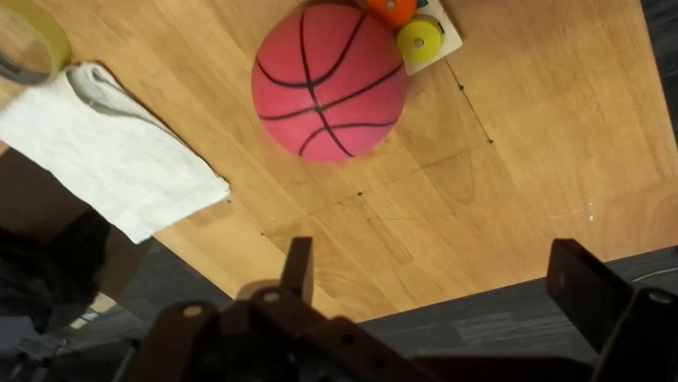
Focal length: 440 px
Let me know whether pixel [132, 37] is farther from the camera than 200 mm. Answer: yes
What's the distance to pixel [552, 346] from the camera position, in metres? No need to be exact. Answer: approx. 2.08 m
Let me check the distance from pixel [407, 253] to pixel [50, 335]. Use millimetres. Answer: approx. 792 mm
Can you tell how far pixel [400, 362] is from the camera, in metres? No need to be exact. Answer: approx. 0.08 m
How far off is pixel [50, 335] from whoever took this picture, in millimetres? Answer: approx. 914 mm
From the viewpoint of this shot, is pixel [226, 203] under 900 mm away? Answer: yes
